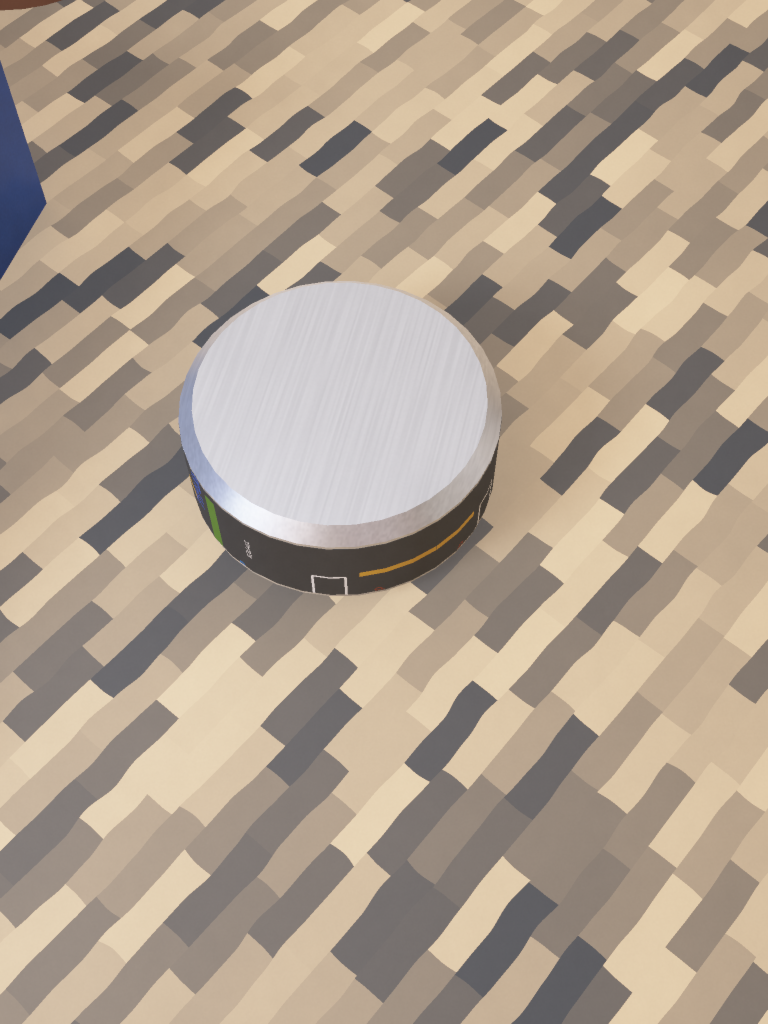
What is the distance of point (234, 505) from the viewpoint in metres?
0.319

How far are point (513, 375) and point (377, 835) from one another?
143 millimetres

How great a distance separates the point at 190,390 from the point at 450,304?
0.319 ft

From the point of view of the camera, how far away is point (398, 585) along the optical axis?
1.112 ft

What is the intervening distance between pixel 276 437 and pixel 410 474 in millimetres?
36

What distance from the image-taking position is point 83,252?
0.403 metres

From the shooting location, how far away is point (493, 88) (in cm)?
44.0

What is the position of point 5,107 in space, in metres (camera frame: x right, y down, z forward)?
(-0.111, -0.118, 0.374)

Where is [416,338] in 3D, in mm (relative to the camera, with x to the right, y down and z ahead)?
(9, -46, 342)

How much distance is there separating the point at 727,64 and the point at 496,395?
190 millimetres

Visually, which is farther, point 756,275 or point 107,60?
point 107,60

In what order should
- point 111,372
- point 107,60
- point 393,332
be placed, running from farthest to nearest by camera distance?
point 107,60
point 111,372
point 393,332

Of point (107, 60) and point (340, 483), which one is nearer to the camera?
point (340, 483)

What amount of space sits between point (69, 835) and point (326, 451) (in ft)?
0.372

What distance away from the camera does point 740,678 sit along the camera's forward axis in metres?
0.330

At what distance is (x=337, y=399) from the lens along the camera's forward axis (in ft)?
1.089

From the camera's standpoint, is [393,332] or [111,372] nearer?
[393,332]

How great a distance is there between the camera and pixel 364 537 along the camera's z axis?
0.314 m

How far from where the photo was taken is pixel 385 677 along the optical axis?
331 mm

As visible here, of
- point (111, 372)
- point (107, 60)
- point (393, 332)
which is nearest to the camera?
point (393, 332)

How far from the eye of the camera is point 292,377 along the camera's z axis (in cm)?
33.6

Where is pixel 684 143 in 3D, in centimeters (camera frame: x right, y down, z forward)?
(10.0, -12.3, 42.7)

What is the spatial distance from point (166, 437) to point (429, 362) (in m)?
0.083
